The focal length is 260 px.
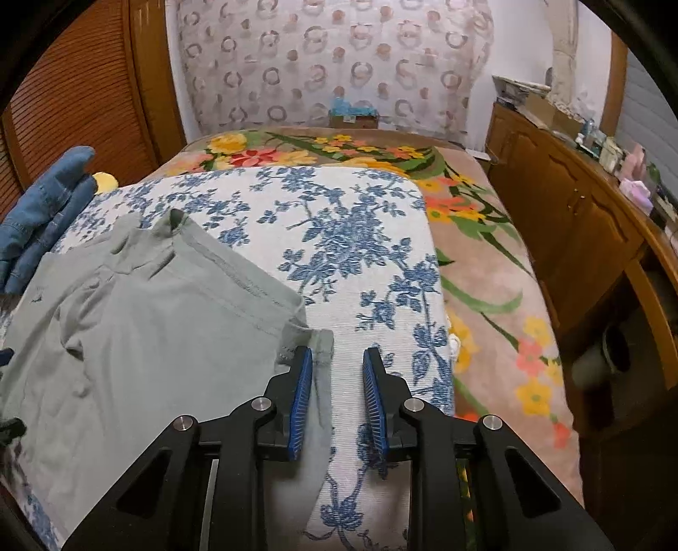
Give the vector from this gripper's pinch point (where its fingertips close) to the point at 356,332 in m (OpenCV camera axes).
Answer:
(0.010, -0.012, 0.023)

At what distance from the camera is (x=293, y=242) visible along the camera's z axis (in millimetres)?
200

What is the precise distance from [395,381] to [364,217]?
0.516 ft

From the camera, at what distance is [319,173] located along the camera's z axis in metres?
0.267

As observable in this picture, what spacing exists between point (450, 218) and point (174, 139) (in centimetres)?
204.3

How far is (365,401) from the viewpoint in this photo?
0.418 feet

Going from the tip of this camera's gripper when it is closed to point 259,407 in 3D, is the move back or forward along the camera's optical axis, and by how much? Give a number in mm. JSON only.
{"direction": "back", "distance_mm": 54}

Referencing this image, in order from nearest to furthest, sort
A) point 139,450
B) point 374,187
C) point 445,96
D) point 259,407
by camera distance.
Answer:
point 259,407
point 139,450
point 374,187
point 445,96

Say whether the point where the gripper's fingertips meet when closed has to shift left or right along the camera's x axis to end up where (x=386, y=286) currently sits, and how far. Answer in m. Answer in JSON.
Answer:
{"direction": "right", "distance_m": 0.032}

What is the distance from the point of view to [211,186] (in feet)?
0.872

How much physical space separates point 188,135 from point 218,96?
45.7cm

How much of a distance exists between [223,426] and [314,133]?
4.117 feet

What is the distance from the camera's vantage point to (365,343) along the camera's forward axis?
0.486 feet

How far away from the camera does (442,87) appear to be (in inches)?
49.25

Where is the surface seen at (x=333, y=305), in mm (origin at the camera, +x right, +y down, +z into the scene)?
(-2, 9, 164)

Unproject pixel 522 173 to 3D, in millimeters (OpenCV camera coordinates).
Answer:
(1047, -663, 1107)

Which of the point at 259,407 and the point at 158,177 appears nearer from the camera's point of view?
the point at 259,407

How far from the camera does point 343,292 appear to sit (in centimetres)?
17.0

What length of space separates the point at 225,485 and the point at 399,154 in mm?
1084

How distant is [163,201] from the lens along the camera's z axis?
256 mm

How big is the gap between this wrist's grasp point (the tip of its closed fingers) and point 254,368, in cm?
4.6

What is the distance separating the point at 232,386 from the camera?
126mm

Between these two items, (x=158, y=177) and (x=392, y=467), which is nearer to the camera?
(x=392, y=467)

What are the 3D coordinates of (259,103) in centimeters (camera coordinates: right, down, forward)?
(-56.1, -136.7, 149.8)

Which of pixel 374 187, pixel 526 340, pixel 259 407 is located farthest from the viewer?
pixel 526 340

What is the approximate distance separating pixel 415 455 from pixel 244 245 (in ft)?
0.609
